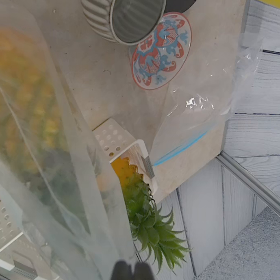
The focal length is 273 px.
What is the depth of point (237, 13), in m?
0.579
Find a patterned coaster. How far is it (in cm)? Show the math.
Position in the image: (161, 48)
Edge pixels: (136, 83), (189, 23)
Apparent size = sqrt((189 - 136)**2 + (83 - 23)**2) = 80 px
Physical size ~ 12.3 cm
Distance = focal length * physical size / apparent size = 273 * 12.3 / 80 = 42.0 cm
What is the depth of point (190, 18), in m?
0.500
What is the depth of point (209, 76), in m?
0.633
